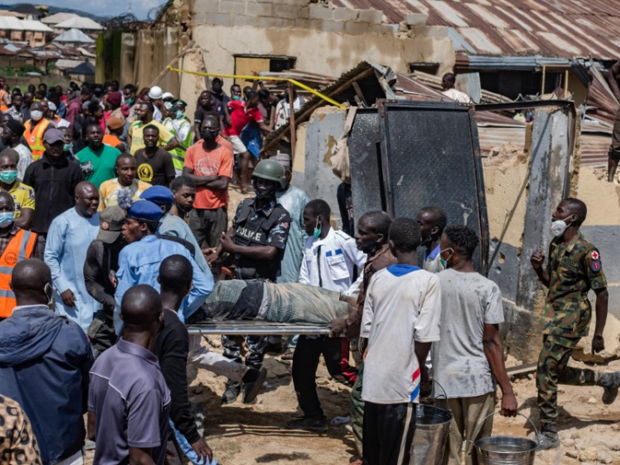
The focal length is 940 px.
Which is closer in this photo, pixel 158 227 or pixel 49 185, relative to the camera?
pixel 158 227

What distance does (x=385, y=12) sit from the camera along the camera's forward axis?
2001cm

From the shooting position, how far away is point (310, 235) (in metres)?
7.49

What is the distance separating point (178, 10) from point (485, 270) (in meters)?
12.1

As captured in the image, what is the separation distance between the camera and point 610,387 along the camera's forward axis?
7322 mm

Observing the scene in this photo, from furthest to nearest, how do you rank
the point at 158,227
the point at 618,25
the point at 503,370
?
the point at 618,25
the point at 158,227
the point at 503,370

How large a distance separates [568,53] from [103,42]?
1326 cm

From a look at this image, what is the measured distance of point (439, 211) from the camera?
644cm

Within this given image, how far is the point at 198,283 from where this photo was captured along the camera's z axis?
232 inches

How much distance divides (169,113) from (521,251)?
7.36m

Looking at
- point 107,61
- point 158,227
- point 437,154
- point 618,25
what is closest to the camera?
point 158,227

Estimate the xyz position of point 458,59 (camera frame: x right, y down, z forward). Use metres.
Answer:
(3.03, -3.54, 19.22)

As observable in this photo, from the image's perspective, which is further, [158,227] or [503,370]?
[158,227]

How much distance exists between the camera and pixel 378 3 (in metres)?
20.5

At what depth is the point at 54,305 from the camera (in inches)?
294

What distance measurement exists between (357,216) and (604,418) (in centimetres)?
266

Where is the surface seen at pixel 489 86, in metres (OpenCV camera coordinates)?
(3.73, -3.04, 19.52)

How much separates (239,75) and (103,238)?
12096 millimetres

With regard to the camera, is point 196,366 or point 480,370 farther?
point 196,366

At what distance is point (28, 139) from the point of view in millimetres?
12392

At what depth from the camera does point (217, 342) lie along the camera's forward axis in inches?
363

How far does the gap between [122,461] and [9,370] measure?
87cm

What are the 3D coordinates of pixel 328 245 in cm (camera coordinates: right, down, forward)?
(14, 10, 719)
